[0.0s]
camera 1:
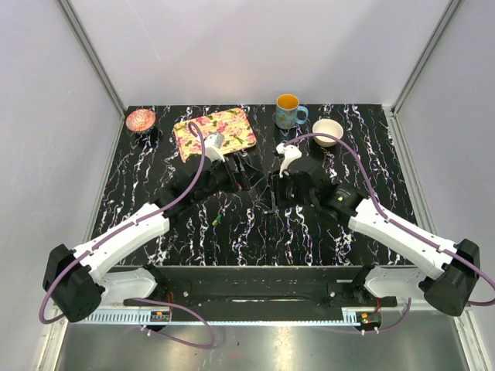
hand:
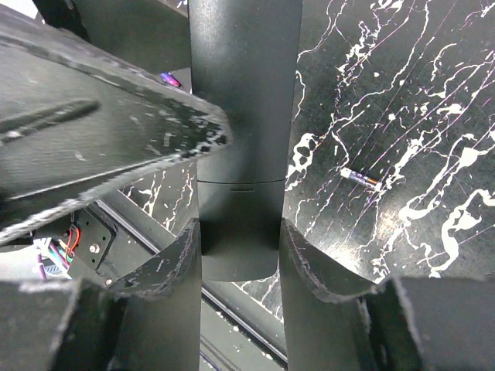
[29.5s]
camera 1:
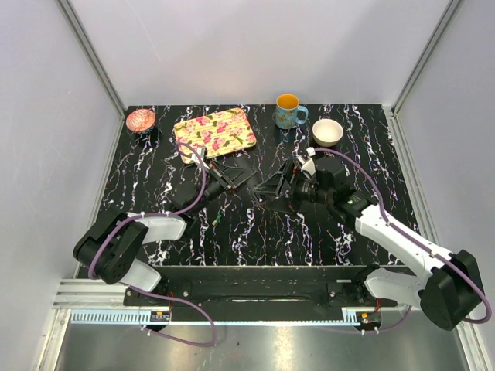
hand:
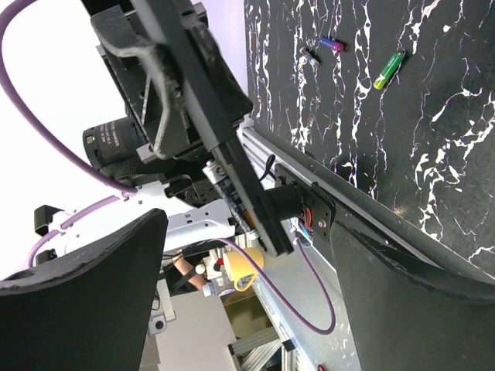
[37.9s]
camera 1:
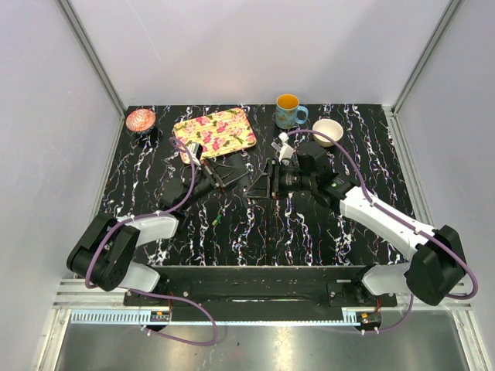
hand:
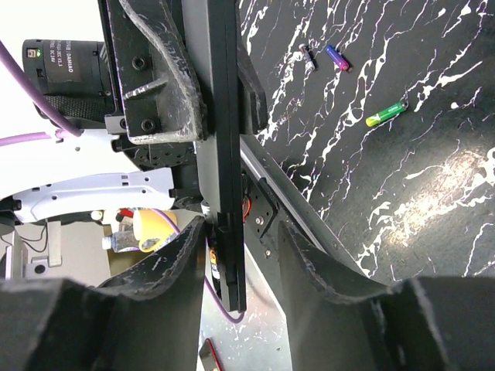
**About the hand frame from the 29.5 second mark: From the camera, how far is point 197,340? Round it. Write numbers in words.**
Two hundred thirty-four centimetres.

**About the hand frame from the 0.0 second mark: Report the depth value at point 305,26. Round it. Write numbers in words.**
Thirty-five centimetres.

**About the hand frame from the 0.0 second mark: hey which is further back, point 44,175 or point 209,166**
Point 209,166.

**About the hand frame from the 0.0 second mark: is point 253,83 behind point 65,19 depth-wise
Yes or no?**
No.

